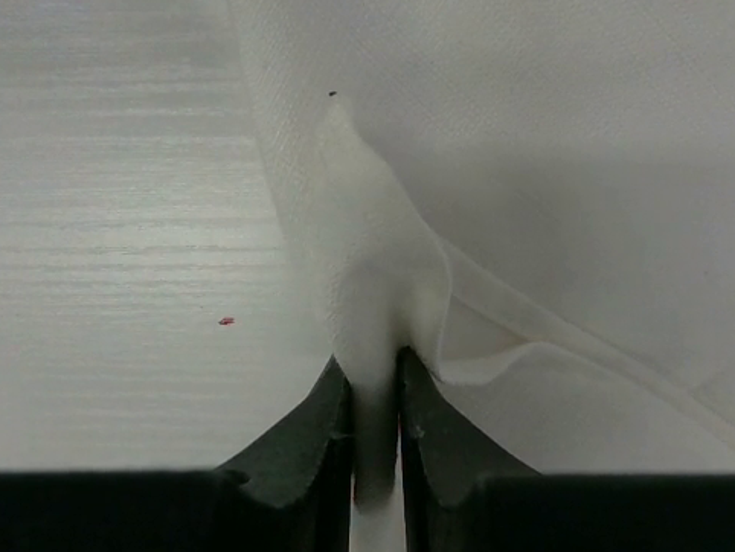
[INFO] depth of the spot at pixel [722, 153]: 13 cm
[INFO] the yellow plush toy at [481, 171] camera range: Not in view
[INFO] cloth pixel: [372, 269]
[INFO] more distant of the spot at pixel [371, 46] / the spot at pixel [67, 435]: The spot at pixel [67, 435]
